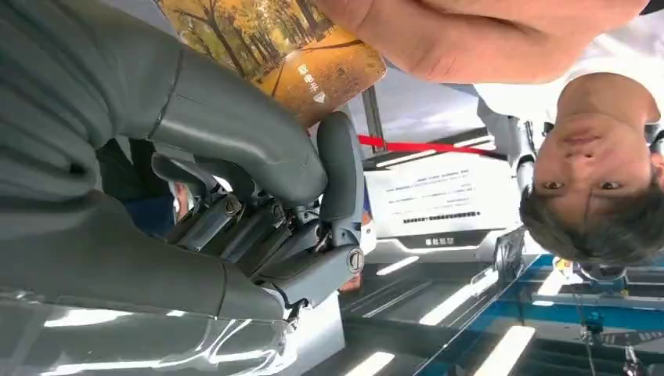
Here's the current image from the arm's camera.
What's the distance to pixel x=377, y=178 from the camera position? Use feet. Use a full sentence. Along the camera's viewing axis, pixel x=377, y=178 is 25.3 feet out.
